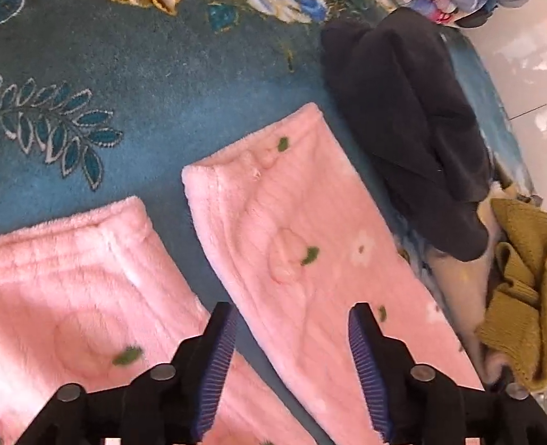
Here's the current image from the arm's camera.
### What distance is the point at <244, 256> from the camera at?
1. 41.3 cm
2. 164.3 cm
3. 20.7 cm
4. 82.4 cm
3

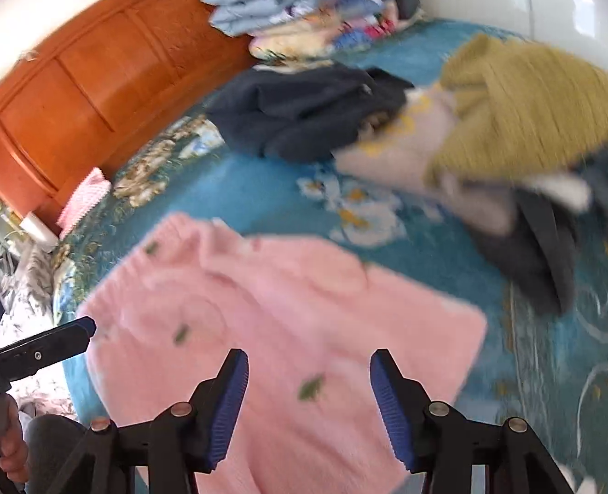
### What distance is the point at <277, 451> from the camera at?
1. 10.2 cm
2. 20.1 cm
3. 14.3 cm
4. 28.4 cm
3

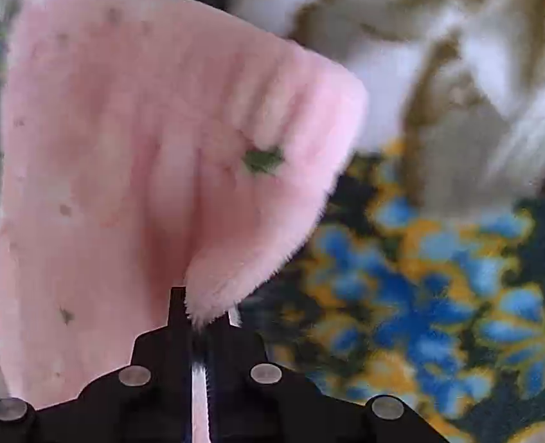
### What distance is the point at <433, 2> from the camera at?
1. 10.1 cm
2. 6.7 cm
1

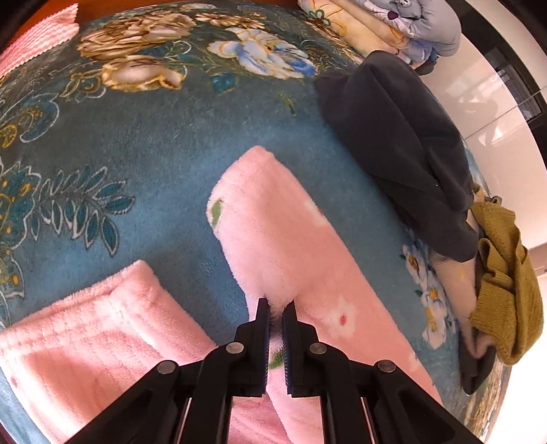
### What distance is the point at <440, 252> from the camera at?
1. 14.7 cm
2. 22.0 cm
2

